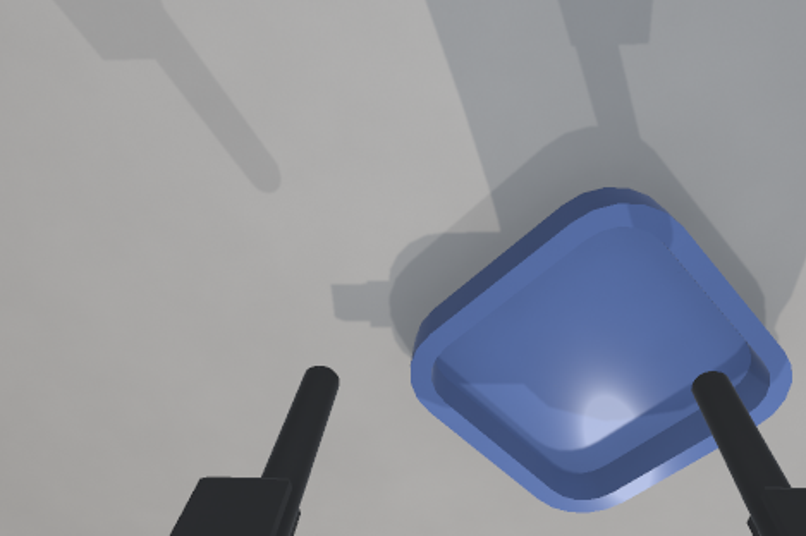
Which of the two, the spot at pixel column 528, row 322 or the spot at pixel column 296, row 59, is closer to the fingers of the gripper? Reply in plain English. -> The spot at pixel column 528, row 322 is the closer one.
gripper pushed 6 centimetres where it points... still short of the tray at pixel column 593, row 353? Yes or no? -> No
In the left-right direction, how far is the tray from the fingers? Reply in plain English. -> About 3 centimetres to the right.
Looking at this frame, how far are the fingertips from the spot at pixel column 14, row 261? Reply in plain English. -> I'd put it at 18 centimetres.
